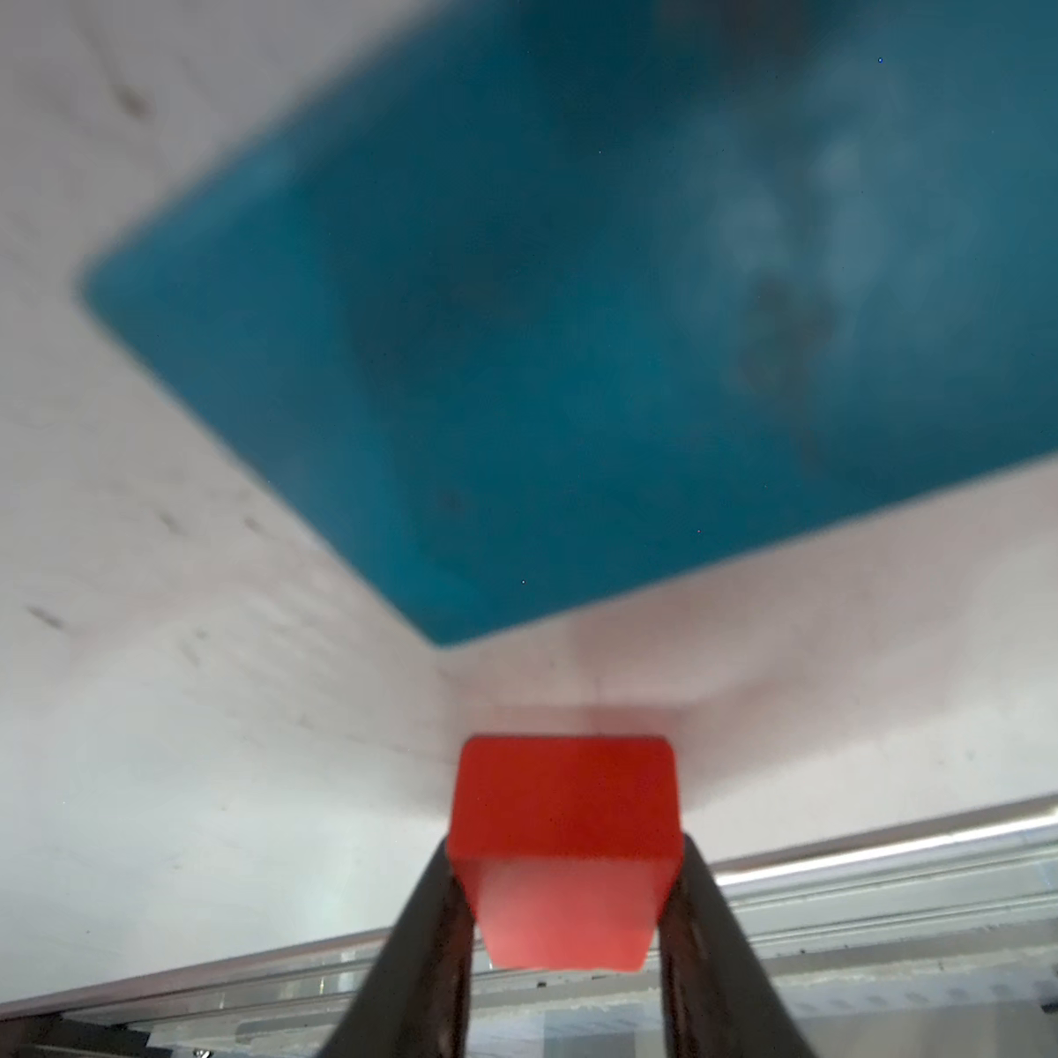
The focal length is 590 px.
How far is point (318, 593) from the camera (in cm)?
6.5
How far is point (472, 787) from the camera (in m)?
0.08
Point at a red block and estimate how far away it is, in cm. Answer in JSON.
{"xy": [567, 817], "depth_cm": 8.0}
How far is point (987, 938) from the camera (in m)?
0.14
